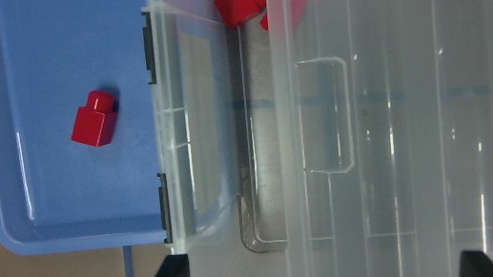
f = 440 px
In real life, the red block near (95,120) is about 59 mm long.
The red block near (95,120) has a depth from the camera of 470 mm.
